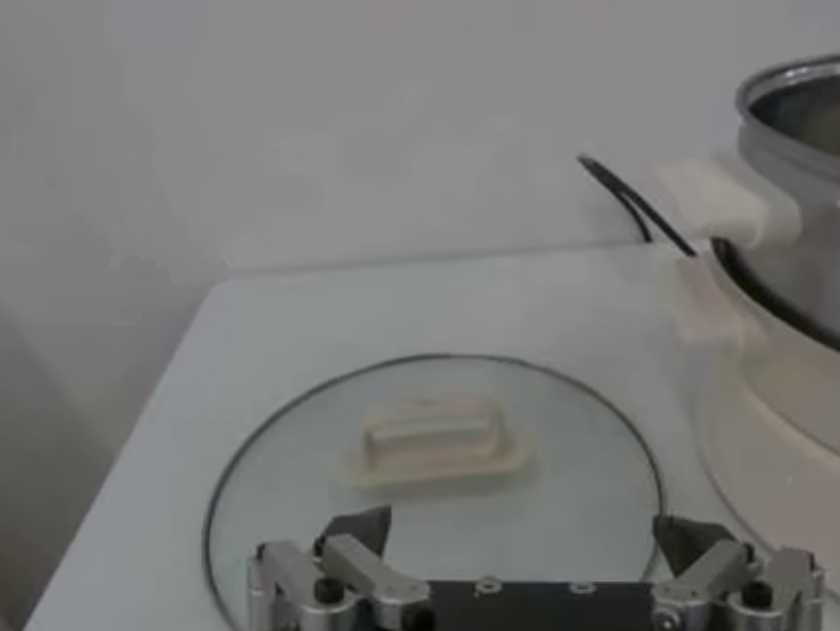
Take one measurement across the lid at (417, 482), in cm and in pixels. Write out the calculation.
Physical size ≈ 27.7 cm
Endpoints: (210, 511), (649, 451)
Apparent size = √((649 - 210)² + (511 - 451)²) = 443 px
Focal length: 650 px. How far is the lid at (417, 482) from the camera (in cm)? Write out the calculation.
Distance = focal length · physical size / apparent size = 650 · 27.7 / 443 = 40.6 cm
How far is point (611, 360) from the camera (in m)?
0.50
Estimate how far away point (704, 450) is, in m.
0.40
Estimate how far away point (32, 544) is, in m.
0.81
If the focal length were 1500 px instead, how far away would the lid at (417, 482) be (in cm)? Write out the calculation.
Distance = focal length · physical size / apparent size = 1500 · 27.7 / 443 = 93.8 cm
